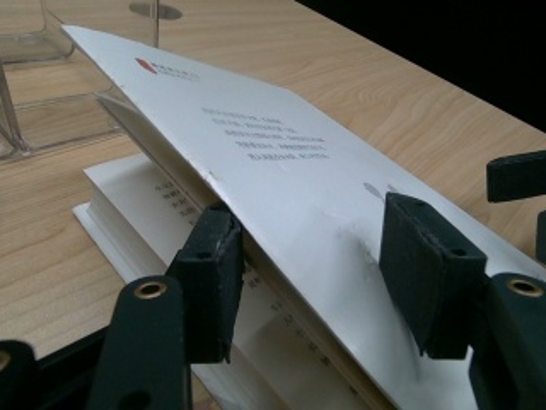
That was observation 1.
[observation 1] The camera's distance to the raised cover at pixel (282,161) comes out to thirteen centimetres.
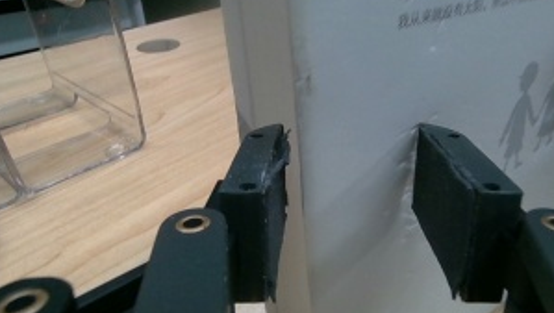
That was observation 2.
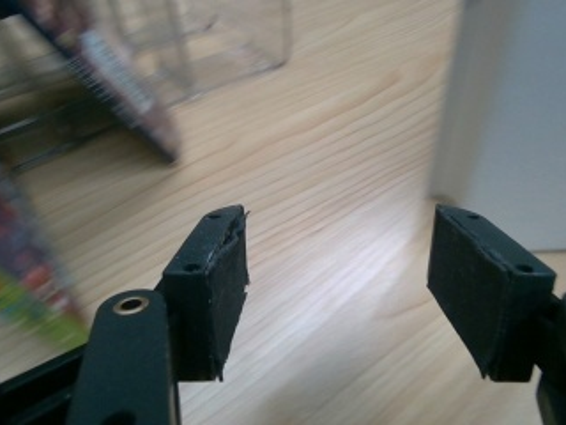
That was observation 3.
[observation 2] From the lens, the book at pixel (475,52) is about ten centimetres away.
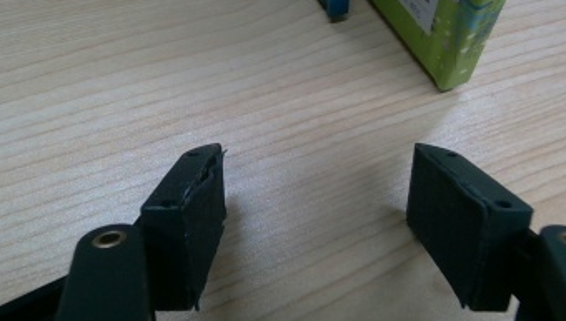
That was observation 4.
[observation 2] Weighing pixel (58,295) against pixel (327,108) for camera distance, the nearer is pixel (58,295).
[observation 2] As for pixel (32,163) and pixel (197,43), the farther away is pixel (197,43).
